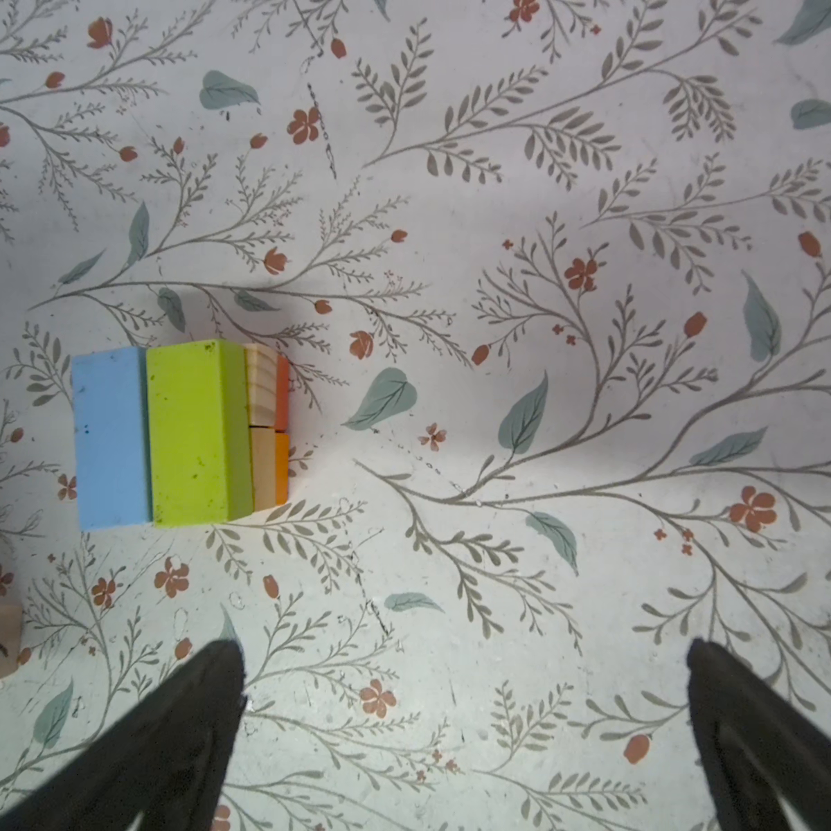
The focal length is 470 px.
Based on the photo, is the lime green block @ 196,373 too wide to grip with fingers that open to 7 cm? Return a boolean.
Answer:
false
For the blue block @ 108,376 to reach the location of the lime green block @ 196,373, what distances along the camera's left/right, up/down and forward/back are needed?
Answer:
3.6 cm to the right; 0.1 cm up; 0.6 cm back
